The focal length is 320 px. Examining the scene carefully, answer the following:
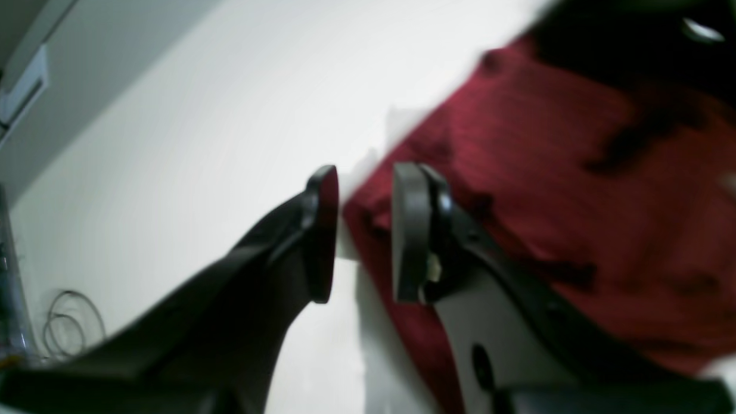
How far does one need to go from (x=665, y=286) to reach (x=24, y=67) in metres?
0.709

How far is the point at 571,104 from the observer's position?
184 mm

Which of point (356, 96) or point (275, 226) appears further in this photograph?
point (356, 96)

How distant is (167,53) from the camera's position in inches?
12.67

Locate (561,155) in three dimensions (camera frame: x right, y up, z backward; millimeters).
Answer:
(113, 30, -186)

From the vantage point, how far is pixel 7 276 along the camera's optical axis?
1.423ft

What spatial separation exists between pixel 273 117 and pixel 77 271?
0.321 metres

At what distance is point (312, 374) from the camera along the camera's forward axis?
0.252m

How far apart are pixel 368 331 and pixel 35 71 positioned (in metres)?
0.545

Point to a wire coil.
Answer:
(71, 324)

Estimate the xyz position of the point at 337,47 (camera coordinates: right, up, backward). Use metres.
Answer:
(-0.023, 0.120, -0.247)

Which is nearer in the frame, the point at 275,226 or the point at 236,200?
the point at 275,226

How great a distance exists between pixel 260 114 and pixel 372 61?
106 mm

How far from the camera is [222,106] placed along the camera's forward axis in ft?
0.959

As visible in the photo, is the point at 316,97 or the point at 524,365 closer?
the point at 524,365

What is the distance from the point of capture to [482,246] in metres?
0.080

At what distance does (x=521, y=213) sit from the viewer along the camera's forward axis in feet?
0.637

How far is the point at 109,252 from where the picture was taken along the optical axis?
0.355m
